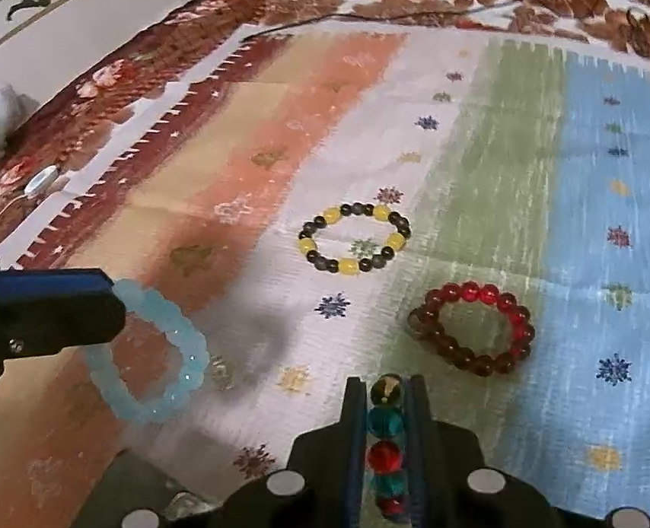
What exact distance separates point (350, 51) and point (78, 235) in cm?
41.8

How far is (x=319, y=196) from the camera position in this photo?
1.310ft

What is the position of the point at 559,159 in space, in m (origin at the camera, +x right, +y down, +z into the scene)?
(0.211, -0.098, 0.381)

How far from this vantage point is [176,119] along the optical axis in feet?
1.839

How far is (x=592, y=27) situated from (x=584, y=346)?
0.579 meters

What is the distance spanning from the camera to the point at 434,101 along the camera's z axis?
47.5cm

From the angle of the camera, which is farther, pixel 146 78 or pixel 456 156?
pixel 146 78

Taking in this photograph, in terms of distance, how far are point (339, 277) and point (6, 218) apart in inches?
17.03

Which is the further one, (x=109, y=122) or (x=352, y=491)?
(x=109, y=122)

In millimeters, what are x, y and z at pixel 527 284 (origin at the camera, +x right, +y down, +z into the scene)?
(138, 14, 300)

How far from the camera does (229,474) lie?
25.0 centimetres

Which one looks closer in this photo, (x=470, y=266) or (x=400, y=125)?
(x=470, y=266)

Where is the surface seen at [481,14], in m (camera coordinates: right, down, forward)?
(0.231, -0.394, 0.627)

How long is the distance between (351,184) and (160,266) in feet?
0.582

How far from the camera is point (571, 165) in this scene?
0.372 m

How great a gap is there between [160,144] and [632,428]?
0.539m

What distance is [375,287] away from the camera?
1.063 feet

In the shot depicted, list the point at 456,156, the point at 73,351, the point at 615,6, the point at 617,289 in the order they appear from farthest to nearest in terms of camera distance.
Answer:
1. the point at 615,6
2. the point at 456,156
3. the point at 73,351
4. the point at 617,289

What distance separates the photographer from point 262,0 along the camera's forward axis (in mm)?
811

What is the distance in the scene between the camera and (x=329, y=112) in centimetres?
49.2

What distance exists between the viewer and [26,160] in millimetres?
575

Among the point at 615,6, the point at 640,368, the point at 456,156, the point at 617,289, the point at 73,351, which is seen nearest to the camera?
the point at 640,368

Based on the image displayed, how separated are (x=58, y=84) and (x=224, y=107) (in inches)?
18.85
